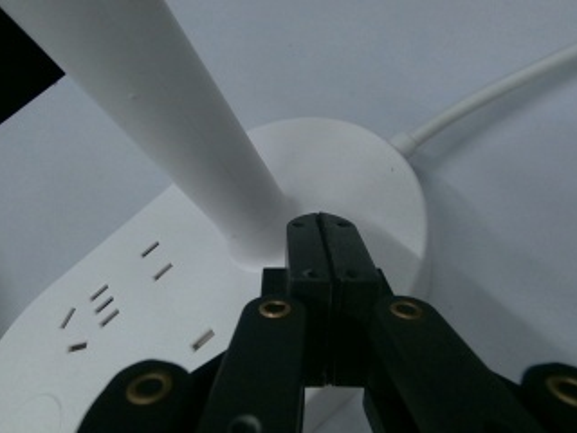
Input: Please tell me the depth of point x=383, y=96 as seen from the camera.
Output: 189mm
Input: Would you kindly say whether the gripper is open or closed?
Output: It is closed.
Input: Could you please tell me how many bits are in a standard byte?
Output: Eight bits
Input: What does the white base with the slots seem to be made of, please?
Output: It seems to be made of plastic.
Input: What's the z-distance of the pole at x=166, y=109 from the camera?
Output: 76mm
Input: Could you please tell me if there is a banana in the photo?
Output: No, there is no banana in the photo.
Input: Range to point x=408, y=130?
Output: 174mm
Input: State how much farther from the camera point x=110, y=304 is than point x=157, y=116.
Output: 61mm
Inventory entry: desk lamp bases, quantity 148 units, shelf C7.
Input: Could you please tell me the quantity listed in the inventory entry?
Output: 148 units
